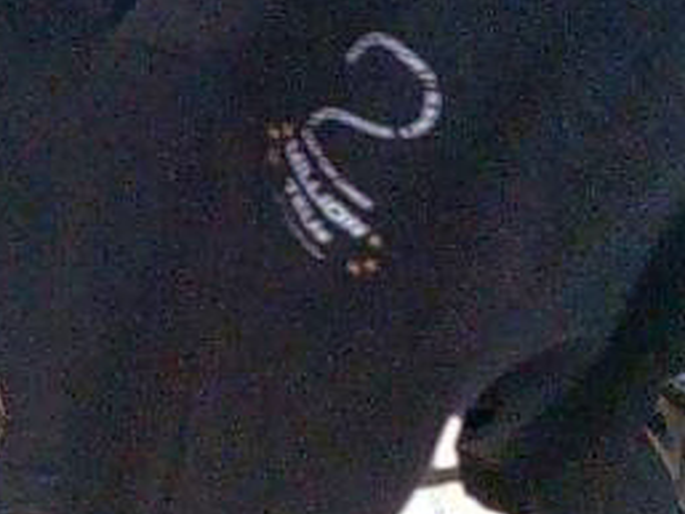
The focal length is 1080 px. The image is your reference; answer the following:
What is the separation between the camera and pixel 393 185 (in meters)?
0.36

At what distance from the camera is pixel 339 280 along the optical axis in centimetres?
39.7

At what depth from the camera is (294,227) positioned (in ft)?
1.31

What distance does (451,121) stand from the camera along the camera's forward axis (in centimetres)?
33.3

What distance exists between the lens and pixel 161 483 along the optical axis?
0.54 m
